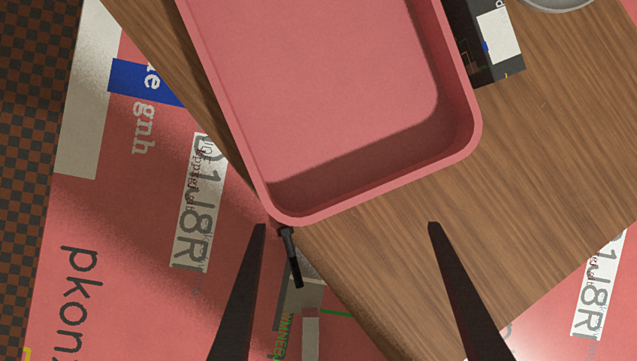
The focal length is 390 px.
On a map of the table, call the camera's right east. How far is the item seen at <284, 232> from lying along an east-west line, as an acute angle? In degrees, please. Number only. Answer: 76
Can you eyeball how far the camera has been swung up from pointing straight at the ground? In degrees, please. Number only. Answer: 6
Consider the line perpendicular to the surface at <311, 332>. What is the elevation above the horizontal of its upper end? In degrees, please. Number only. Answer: 90
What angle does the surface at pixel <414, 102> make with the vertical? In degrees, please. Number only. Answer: 90
